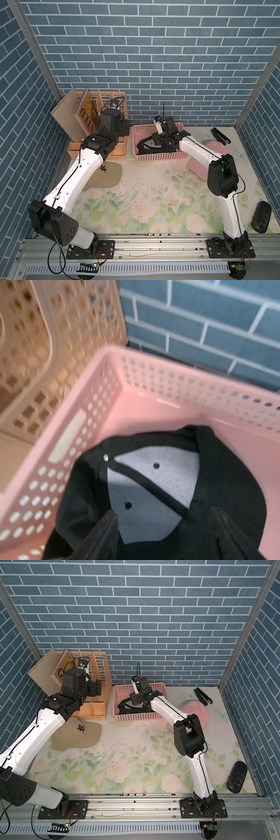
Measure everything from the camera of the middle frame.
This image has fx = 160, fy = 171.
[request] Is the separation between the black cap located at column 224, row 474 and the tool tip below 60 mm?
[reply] nope
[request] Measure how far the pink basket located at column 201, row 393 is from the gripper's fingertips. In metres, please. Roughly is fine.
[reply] ~0.19 m
